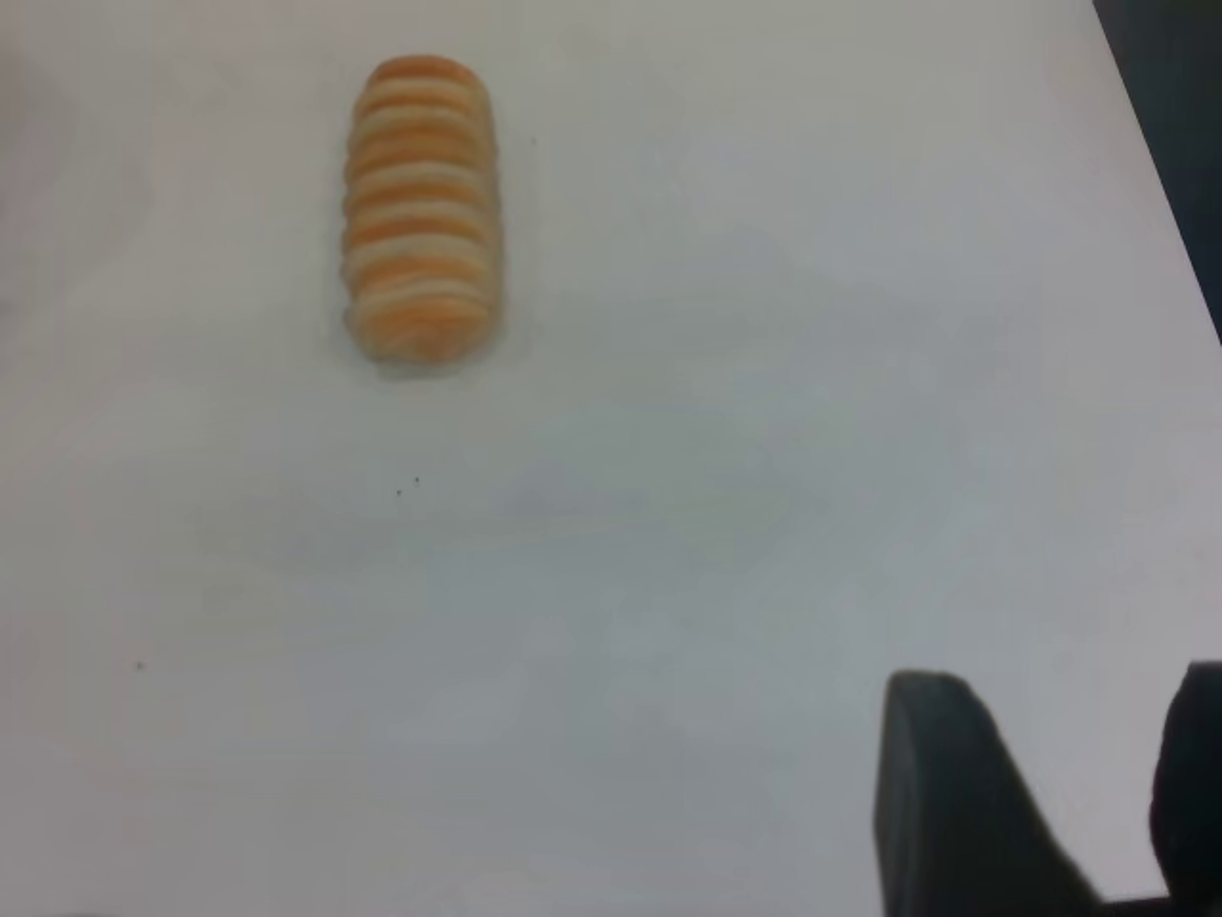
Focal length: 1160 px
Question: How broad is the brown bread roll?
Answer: about 6.3 centimetres

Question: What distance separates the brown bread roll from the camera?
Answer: about 46.0 centimetres

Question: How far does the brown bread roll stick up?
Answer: about 4.6 centimetres

